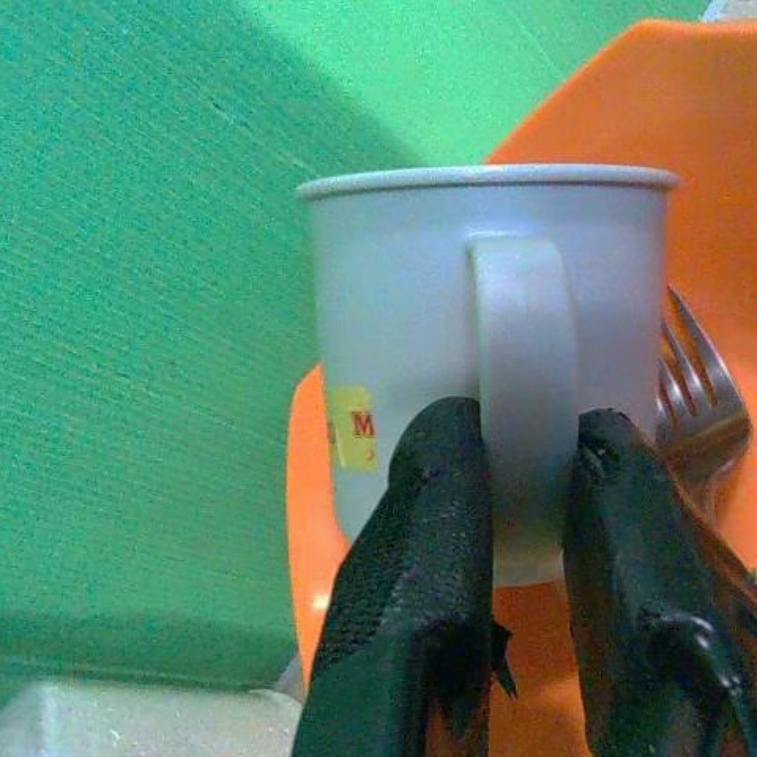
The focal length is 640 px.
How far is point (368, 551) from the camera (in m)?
0.066
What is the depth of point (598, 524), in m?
0.069
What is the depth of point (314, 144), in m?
0.166
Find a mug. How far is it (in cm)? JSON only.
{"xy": [499, 284], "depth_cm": 8.5}
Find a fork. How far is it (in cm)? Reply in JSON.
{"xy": [705, 426], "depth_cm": 16.2}
